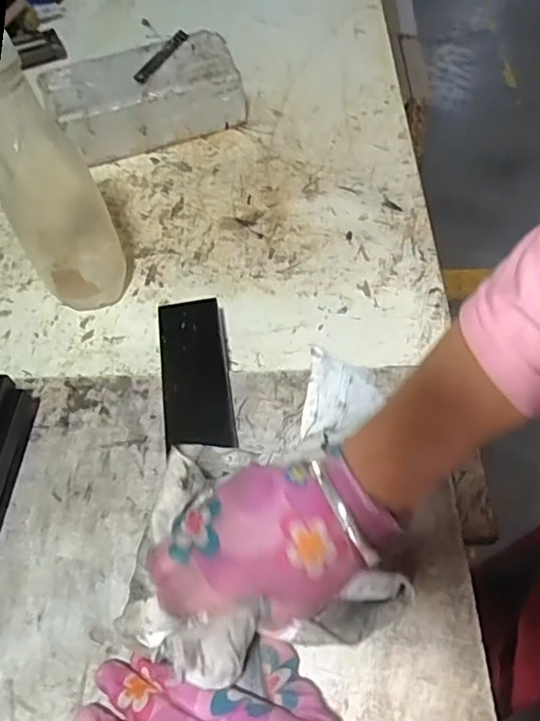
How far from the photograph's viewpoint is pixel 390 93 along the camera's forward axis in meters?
0.69

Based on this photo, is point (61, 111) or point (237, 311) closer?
point (237, 311)

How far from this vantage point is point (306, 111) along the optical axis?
672 millimetres

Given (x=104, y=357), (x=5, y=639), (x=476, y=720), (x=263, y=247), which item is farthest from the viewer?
(x=263, y=247)

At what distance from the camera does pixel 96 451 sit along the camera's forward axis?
1.412 feet

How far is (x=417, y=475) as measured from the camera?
301mm

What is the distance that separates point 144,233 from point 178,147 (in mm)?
139

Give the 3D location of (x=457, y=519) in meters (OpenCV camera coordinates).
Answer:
(0.129, 0.109, 0.392)

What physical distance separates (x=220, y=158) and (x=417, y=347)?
12.60 inches

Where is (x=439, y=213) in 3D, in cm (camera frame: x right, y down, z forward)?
(61.4, -53.1, 205.9)

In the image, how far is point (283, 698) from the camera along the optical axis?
318mm

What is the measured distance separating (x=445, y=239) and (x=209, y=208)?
5.767ft

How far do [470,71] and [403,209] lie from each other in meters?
2.21

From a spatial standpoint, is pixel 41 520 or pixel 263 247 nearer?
pixel 41 520

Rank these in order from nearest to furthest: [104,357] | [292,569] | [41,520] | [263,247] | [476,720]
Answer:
[292,569], [476,720], [41,520], [104,357], [263,247]

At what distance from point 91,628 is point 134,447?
12.5cm

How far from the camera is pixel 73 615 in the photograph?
0.37 metres

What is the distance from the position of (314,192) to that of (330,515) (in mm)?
390

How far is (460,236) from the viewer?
6.971 ft

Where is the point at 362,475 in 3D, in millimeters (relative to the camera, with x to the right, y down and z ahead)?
(49, 61, 302)

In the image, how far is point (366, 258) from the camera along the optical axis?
0.54 meters

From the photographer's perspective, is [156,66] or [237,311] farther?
[156,66]

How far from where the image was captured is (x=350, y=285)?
0.52m
